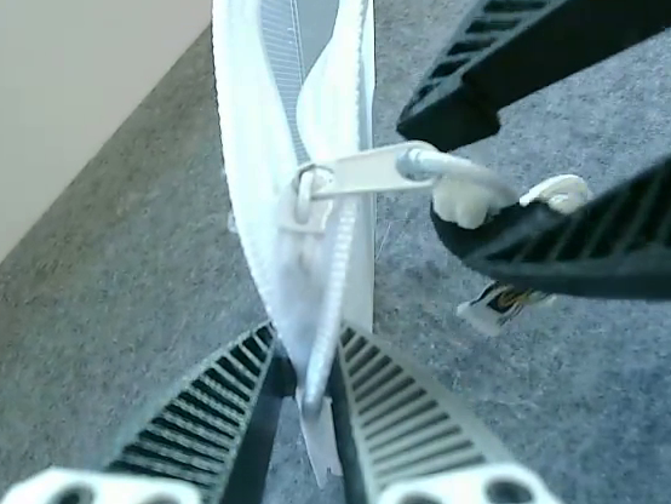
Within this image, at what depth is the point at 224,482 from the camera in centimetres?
8.4

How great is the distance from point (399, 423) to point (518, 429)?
0.164 meters

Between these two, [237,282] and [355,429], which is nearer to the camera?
[355,429]

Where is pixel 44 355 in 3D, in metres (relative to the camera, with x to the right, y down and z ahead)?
(-0.196, 0.070, 0.363)

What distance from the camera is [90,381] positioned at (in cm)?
33.7

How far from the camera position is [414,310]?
0.899 ft

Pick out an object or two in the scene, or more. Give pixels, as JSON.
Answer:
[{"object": "slider", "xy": [310, 201]}]

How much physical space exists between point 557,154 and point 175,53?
0.388m

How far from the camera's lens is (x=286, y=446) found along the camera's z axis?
0.270m

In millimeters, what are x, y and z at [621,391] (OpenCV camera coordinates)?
(116, 57, 228)

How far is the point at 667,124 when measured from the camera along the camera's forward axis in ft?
0.869

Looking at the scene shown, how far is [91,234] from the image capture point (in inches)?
15.56

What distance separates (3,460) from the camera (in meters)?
0.338

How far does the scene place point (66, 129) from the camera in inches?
18.93

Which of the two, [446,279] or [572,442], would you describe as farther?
[446,279]

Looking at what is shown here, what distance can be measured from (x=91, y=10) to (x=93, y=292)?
0.249 metres

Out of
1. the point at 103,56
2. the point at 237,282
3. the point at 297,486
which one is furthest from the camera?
the point at 103,56

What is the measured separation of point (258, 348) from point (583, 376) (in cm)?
17.1
